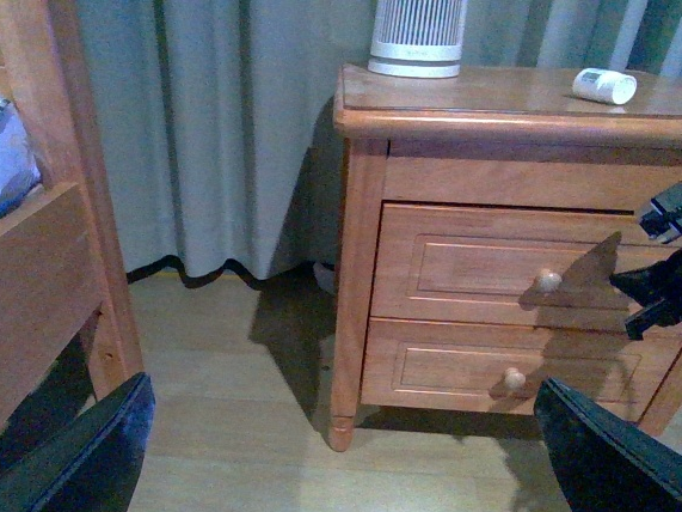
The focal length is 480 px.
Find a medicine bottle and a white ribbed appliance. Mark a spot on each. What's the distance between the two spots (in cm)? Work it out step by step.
Medicine bottle: at (604, 86), depth ≈ 46.1 cm
White ribbed appliance: at (418, 35), depth ≈ 60.8 cm
Gap in the image plane ≈ 19.5 cm
Depth gap = 60.8 − 46.1 = 14.7 cm
Total distance = √(gap in the image plane² + depth gap²) = √(19.5² + 14.7²) = 24.4 cm
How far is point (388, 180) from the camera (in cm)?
46.6
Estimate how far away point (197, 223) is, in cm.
99.1
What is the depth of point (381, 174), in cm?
45.9
